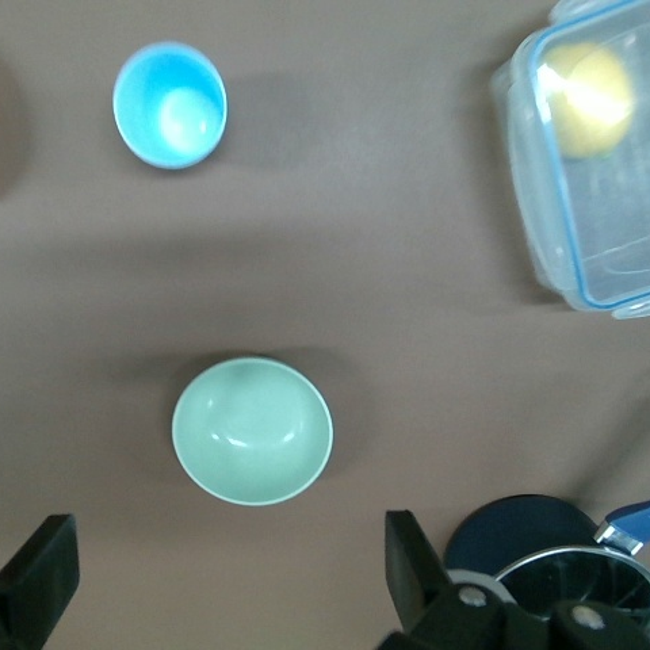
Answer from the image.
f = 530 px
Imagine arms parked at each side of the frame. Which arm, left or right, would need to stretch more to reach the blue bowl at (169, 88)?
right
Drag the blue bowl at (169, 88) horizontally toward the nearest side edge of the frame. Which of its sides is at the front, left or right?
left
